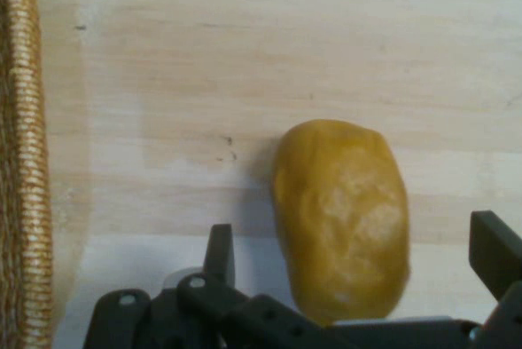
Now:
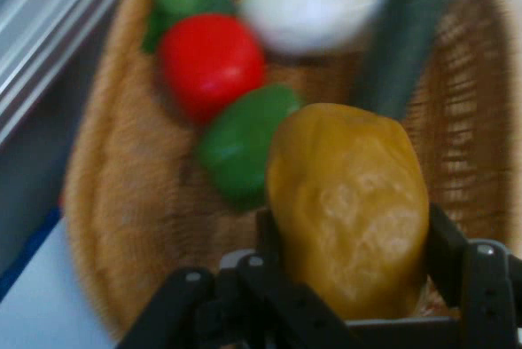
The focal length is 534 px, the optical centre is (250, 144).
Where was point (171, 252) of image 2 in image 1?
out of view
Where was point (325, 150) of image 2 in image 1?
moved
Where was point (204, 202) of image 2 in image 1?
out of view
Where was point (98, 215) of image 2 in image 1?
out of view
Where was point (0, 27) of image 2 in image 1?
out of view
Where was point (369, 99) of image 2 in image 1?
out of view
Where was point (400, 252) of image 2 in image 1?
moved
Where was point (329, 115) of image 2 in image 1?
moved
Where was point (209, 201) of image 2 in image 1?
out of view
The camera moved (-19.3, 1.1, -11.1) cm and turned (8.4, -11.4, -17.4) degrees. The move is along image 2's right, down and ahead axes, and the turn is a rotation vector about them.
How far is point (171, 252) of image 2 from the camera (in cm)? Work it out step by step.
In image 1: out of view, so can't triangulate
Estimated depth ~ 35.3 cm
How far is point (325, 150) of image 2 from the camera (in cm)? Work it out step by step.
In image 1: it moved, so can't triangulate
Estimated depth ~ 16.3 cm
